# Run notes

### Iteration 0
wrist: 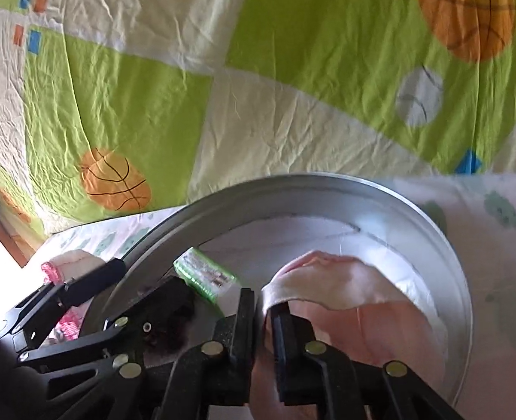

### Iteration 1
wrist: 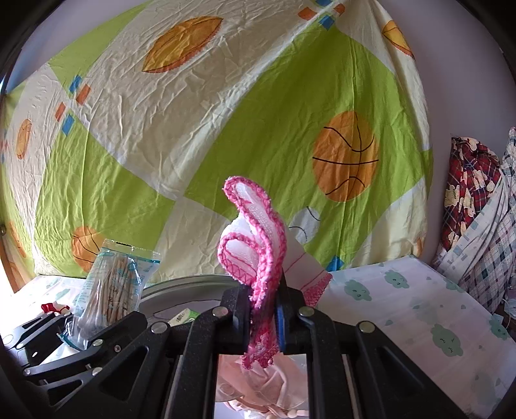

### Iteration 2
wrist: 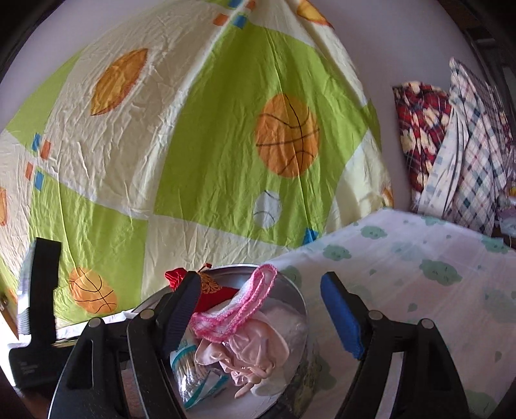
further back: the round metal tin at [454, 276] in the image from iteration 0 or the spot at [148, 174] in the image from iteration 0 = spot at [148, 174] in the image from iteration 0
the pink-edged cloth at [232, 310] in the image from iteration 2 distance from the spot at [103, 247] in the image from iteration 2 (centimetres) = 32
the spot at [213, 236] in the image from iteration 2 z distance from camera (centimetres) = 38
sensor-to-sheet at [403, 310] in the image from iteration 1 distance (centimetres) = 23
